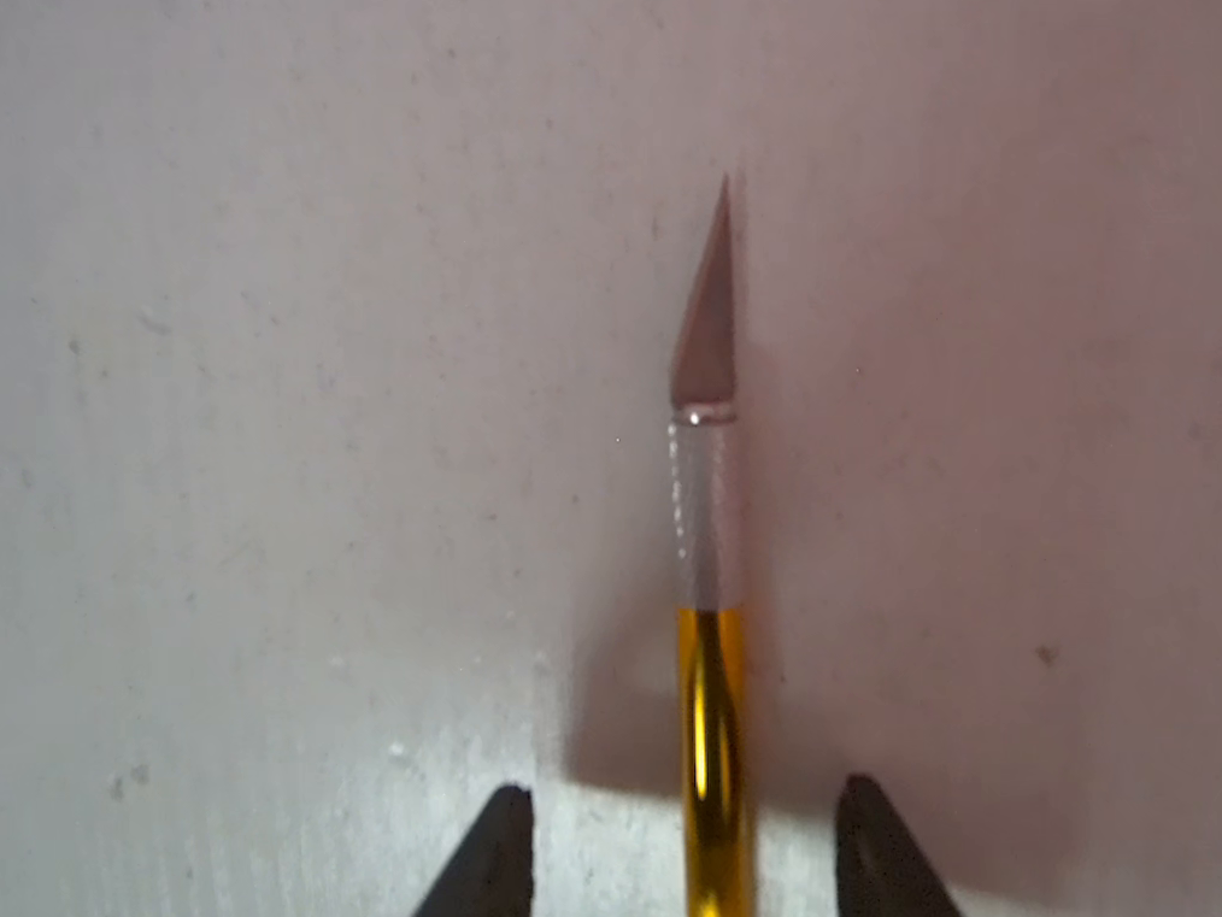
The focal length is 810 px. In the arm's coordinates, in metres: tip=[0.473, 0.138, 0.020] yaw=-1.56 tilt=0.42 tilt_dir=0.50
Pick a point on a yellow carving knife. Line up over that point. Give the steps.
Yellow carving knife: at (712, 645)
Spot straight below the gripper: (701, 811)
Gap right in the picture ≈ 0.002 m
Gap up in the picture ≈ 0.019 m
Picture right, in the arm's axes = (cos(yaw), sin(yaw)) = (cos(-1.56), sin(-1.56)) = (0.011, -1.000)
Picture up, in the arm's axes = (-sin(yaw), cos(yaw)) = (1.000, 0.011)
Move = gap right × picture right + gap up × picture up = 0.002 × (0.011, -1.000) + 0.019 × (1.000, 0.011) = (0.019, -0.002) m
Target = tip + move = (0.473, 0.138) + (0.019, -0.002) = (0.492, 0.136) m
Distance to move = √(0.019² + (-0.002)²) = 0.019 m
Lined up to begin with (within 0.02 m)? 0.019 < 0.02, so yes
